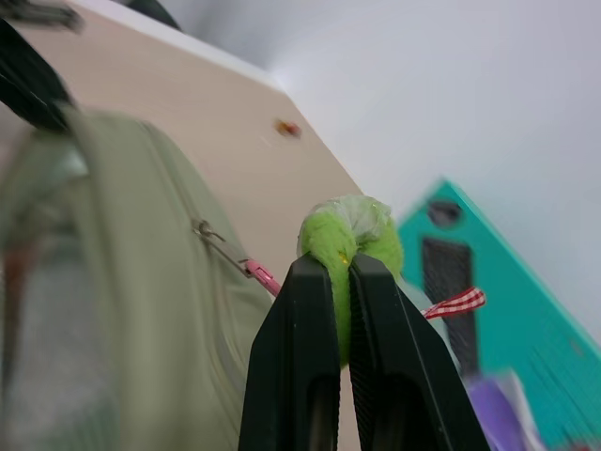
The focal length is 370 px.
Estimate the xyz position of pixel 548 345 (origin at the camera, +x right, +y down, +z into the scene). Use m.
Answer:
(0.301, 0.142, 0.431)

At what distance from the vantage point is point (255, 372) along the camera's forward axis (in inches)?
2.46

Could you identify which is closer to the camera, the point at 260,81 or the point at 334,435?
the point at 334,435

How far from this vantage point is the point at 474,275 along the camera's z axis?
1.670 ft

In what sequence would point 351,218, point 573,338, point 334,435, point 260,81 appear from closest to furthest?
point 334,435, point 351,218, point 573,338, point 260,81

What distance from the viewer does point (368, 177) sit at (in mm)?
735

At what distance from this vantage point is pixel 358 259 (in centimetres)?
8.8

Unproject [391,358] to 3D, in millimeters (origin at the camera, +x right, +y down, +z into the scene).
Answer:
(16, 23, 62)

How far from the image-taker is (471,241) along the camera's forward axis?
525 mm

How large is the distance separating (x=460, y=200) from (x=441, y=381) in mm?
547

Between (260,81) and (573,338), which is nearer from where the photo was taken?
(573,338)

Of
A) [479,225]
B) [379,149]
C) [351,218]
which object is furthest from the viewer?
[379,149]

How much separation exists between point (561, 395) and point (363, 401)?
0.47 meters

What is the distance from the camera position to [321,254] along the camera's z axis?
0.09 meters

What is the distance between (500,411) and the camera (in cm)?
37.5

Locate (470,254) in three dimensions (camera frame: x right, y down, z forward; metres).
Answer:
(0.249, 0.041, 0.522)

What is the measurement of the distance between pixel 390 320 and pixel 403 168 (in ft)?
2.15

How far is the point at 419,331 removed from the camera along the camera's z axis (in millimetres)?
69

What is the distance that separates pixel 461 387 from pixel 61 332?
0.672 feet

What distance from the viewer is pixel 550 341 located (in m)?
0.43

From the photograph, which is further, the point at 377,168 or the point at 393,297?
the point at 377,168

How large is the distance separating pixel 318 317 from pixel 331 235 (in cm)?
2.6

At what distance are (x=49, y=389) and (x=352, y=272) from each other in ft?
0.62
